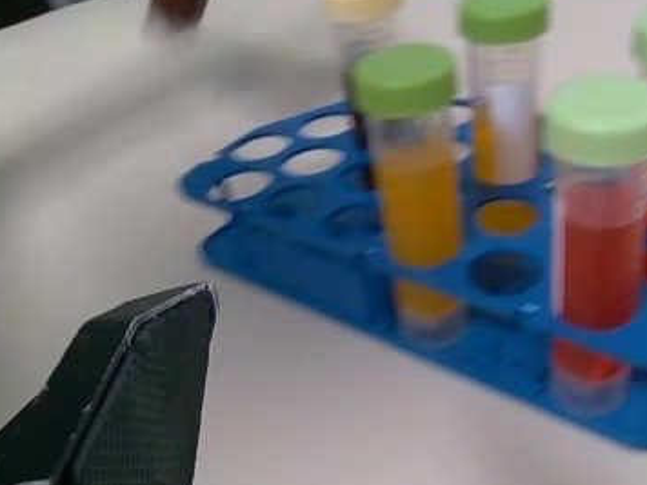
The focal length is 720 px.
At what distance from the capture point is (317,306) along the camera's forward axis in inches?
12.75

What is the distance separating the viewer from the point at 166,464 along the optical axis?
81mm

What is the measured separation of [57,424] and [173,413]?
2.1 centimetres

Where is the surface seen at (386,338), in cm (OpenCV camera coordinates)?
(2.6, 4.0, 29.7)

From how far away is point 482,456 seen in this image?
0.795 ft

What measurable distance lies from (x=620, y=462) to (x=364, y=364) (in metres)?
0.105

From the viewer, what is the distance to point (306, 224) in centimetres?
31.0

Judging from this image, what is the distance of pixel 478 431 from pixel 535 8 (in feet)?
0.529

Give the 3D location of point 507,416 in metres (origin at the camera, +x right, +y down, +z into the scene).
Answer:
(0.067, 0.064, 0.255)

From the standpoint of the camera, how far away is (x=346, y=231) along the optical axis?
314 mm

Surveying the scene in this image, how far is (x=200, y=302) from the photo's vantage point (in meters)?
0.101

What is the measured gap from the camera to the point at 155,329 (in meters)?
0.082

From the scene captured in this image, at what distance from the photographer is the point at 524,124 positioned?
0.298 meters

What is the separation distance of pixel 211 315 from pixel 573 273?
15.0cm

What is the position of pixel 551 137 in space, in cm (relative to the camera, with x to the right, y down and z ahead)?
(6.5, -3.0, 20.3)

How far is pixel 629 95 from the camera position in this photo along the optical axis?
20.4cm
